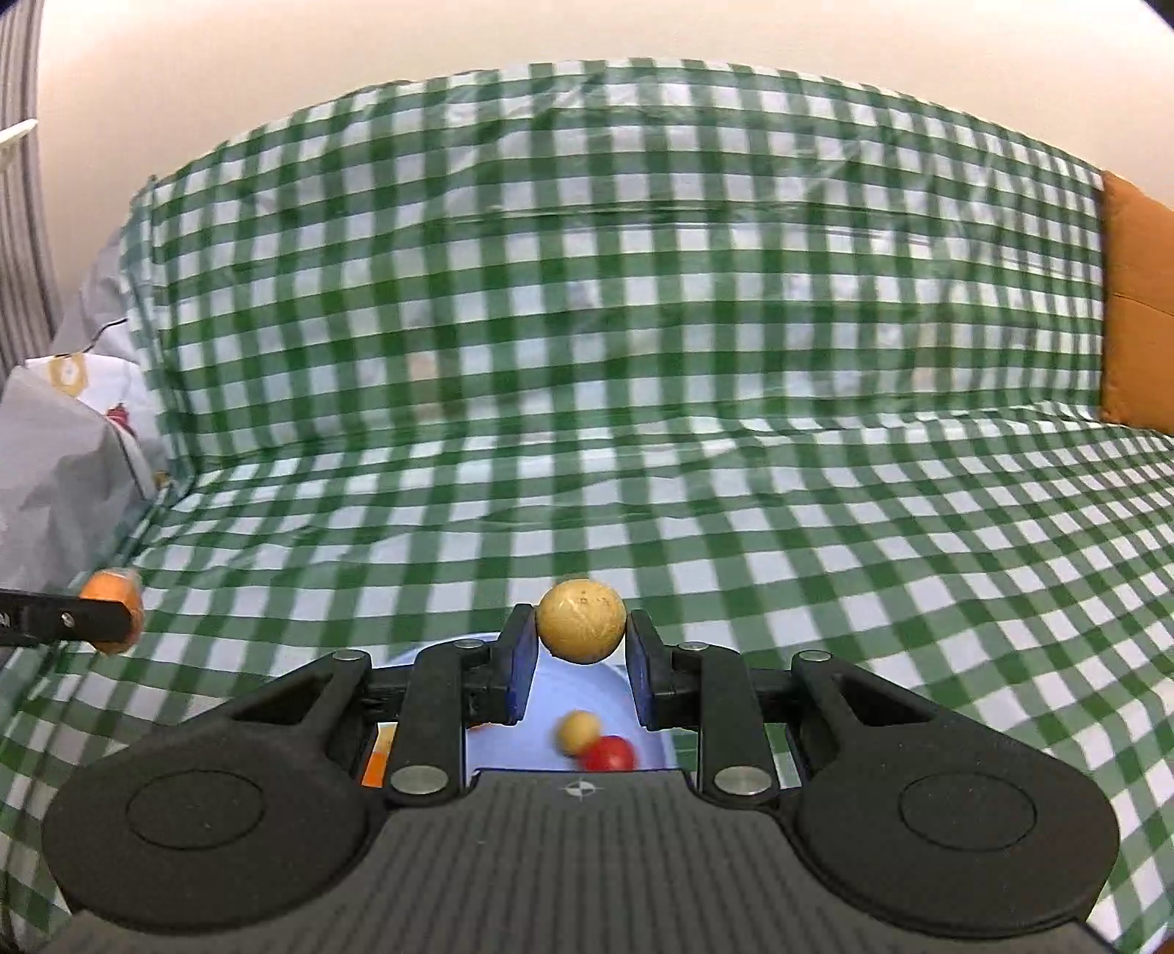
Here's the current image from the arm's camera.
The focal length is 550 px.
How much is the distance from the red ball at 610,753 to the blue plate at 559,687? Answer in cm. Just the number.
6.9
